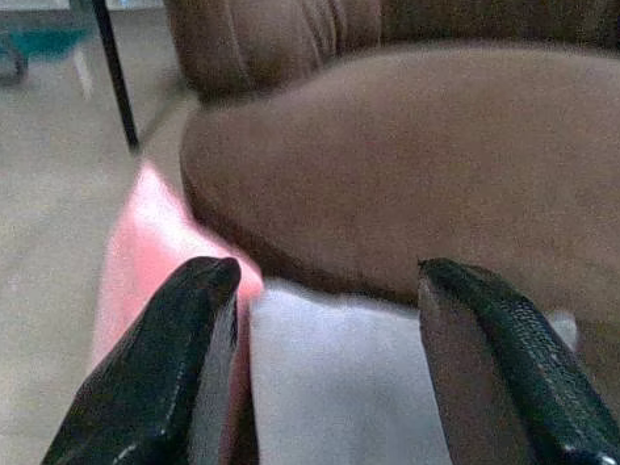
the spot at 482,133 distance from viewpoint (mm) = 517
true distance the spot at 482,133 to the spot at 482,300 (mm) = 472
the spot at 551,210 camera distance (mm) = 447
farther from lens, the spot at 19,258 or the spot at 468,313 = spot at 19,258
the spot at 306,220 observed depth (mm) = 476
range to the spot at 482,300 (mm) = 78
Distance (the spot at 468,313, the spot at 306,220) (mm) = 399
